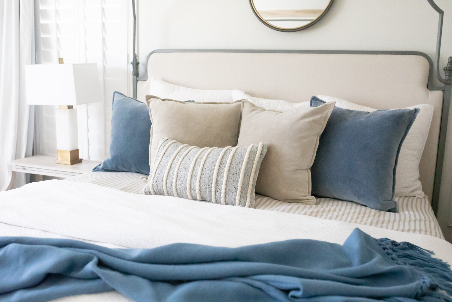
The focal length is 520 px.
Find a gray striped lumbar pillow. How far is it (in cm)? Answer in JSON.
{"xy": [206, 173], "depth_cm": 256.4}
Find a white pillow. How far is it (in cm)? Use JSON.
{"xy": [407, 148], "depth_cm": 292.8}
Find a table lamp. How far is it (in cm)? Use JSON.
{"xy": [65, 97], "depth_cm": 355.1}
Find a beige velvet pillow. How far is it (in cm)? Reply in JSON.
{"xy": [285, 148], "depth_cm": 266.1}
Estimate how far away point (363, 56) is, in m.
3.234
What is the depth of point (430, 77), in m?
3.143
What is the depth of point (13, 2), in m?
3.925
